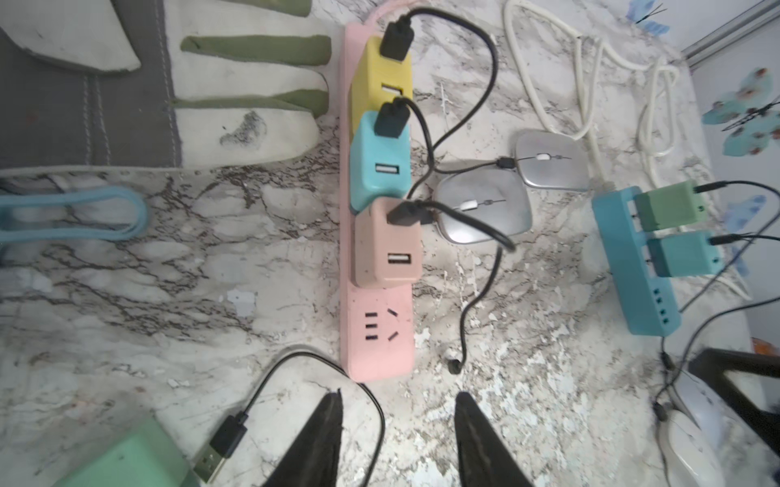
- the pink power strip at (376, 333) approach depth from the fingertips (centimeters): 6.6
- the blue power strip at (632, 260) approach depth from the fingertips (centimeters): 20.5
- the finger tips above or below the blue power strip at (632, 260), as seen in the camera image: below
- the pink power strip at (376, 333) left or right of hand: left
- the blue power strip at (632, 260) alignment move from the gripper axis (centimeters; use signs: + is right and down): 26.8, 6.2
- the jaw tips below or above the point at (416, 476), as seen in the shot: above
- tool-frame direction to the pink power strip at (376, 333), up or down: down
